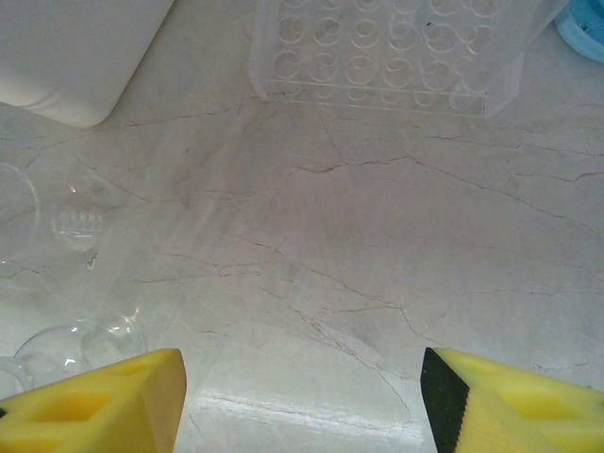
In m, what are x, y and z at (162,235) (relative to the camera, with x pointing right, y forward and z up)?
(-0.083, 0.227, -0.005)

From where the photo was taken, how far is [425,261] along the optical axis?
0.207 metres

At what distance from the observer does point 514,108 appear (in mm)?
206

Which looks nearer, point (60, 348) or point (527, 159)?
point (527, 159)

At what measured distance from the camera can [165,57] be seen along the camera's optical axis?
23.3 cm

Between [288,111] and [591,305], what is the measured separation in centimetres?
19.8

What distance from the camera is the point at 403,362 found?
0.675 ft

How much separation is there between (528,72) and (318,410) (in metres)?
0.224

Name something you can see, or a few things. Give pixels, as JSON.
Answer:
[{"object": "clear test-tube rack", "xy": [396, 52]}]

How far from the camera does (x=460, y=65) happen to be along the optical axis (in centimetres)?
20.2

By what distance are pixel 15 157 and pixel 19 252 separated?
2.48 inches

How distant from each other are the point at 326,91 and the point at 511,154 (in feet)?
0.362

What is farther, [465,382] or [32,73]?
[32,73]

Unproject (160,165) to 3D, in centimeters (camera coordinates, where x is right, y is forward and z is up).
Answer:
(-8.5, 23.0, 3.9)

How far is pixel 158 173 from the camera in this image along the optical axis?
0.753 feet

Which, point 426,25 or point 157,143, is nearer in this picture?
point 426,25

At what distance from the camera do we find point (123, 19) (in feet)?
0.649

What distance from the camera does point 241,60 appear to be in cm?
22.7
